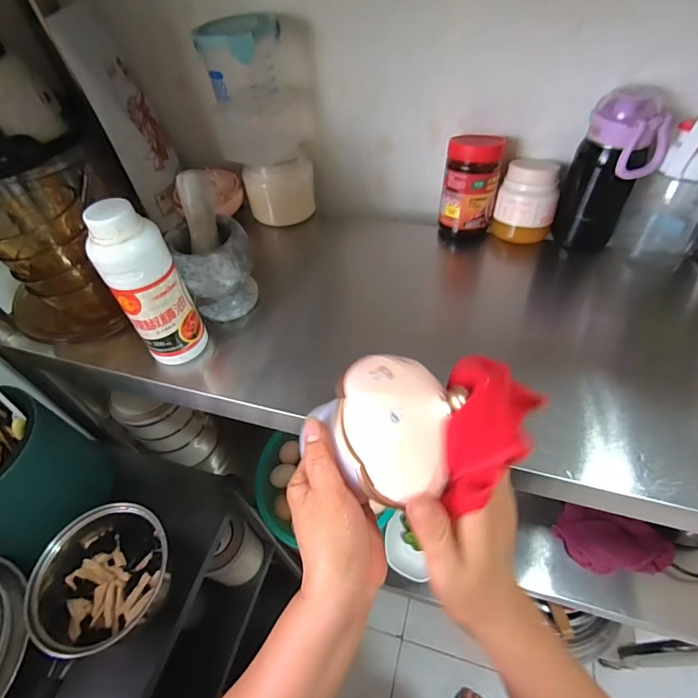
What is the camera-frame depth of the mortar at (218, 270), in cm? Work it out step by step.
Edges: (184, 221), (226, 322)
True size across the view ≈ 13.8 cm
Size in the image = √((226 − 184)² + (322 − 221)²) = 109 px
Focal length ≈ 420 px
Distance = focal length × true size / size in the image = 420 × 13.8 / 109 = 53.2 cm
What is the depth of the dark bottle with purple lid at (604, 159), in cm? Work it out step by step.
Edges: (648, 86), (580, 251)
True size across the view ≈ 22.4 cm
Size in the image = √((648 − 580)² + (251 − 86)²) = 178 px
Distance = focal length × true size / size in the image = 420 × 22.4 / 178 = 52.9 cm
